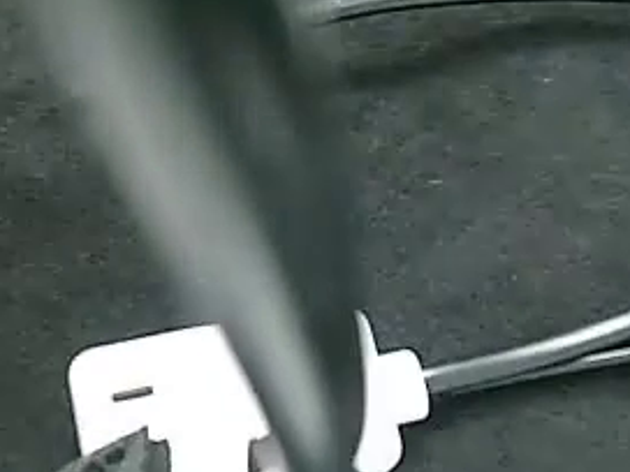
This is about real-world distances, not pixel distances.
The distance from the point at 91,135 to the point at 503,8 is 8.3 cm.
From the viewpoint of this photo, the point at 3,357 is 18.0 cm away.
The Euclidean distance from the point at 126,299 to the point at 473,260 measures 6.3 cm.
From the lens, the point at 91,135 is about 19.5 cm away.
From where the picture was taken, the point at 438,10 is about 20.7 cm away.
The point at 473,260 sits 19.1 cm from the camera.
